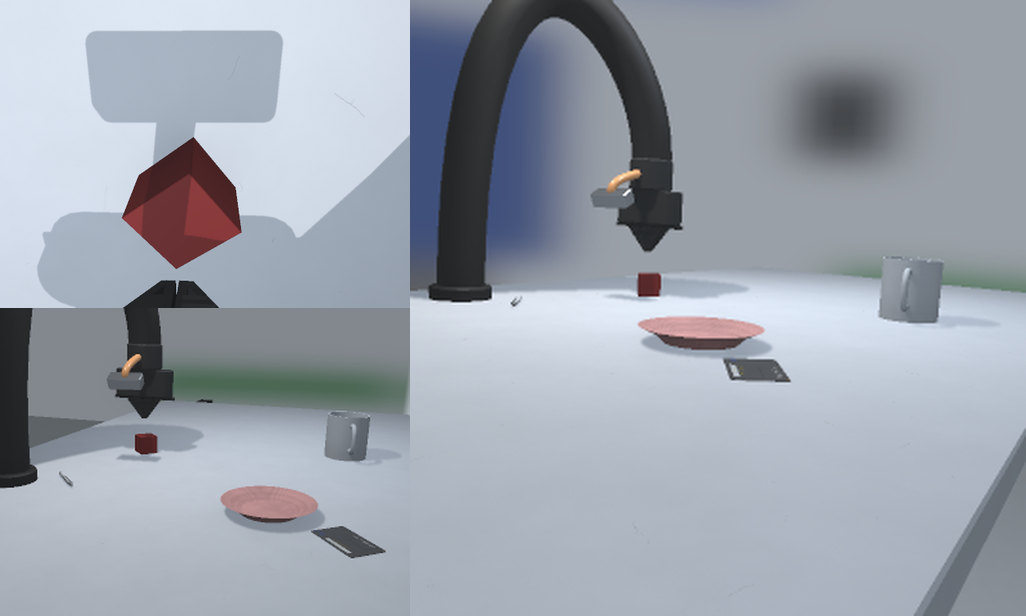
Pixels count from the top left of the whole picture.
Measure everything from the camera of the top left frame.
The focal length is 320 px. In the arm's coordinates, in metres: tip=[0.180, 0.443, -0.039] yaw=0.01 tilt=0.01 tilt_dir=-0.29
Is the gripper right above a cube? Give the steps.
Cube: at (183, 205)
Going straight down, the gripper lands at: (185, 216)
Offset right in the picture ≈ 0.000 m
Offset up in the picture ≈ 0.006 m
Picture right, in the arm's axes = (cos(yaw), sin(yaw)) = (cos(0.01), sin(0.01)) = (1.000, 0.010)
Picture up, in the arm's axes = (-sin(yaw), cos(yaw)) = (-0.010, 1.000)
Move = offset right × picture right + offset up × picture up = 0.000 × (1.000, 0.010) + 0.006 × (-0.010, 1.000) = (0.000, 0.006) m
Goal = tip + move = (0.180, 0.443) + (0.000, 0.006) = (0.180, 0.449) m
Distance to move = √(0.000² + 0.006²) = 0.006 m
Lined up (within 0.02 m)? 0.006 < 0.02, so yes
